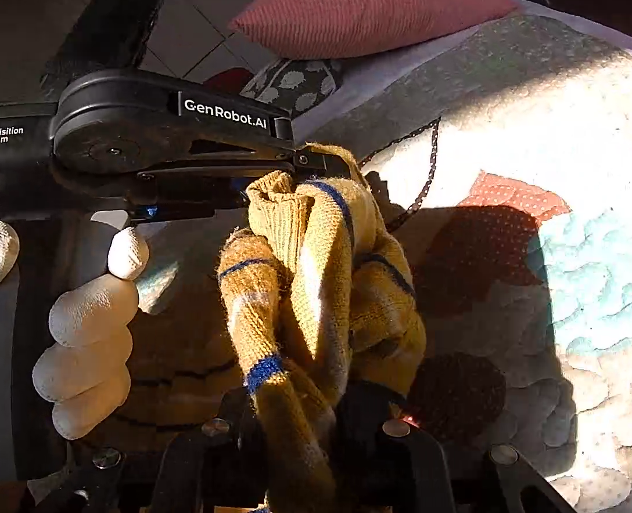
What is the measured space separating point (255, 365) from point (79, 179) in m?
0.081

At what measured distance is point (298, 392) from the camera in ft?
0.272

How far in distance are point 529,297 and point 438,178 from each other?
0.127m

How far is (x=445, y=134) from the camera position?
275 mm

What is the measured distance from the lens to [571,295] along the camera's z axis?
143mm

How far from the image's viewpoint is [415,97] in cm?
36.2

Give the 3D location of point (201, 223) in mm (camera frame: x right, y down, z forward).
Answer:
(-167, -49, 503)

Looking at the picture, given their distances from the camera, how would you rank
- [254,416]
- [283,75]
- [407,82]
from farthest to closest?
[283,75] > [407,82] > [254,416]

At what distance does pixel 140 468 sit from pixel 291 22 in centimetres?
44.4

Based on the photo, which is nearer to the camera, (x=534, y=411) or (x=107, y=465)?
(x=107, y=465)

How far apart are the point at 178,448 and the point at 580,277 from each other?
0.184 metres

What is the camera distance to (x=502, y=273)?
179mm

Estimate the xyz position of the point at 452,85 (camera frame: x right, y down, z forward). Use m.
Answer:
(0.145, -0.180, 0.324)

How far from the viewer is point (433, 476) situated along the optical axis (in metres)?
0.061

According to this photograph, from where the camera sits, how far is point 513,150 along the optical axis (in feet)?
0.720

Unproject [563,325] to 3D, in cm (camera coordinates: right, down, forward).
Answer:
(11.9, 3.2, 13.8)

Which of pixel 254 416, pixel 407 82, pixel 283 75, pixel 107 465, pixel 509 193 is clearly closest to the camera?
pixel 107 465

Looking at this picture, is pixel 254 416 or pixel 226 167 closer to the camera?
pixel 254 416

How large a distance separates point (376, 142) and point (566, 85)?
0.645ft

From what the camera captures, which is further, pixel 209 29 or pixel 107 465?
pixel 209 29

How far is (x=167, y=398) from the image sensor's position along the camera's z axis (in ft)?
0.723

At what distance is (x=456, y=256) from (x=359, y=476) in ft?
0.530

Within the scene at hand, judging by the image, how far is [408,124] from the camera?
0.326 meters
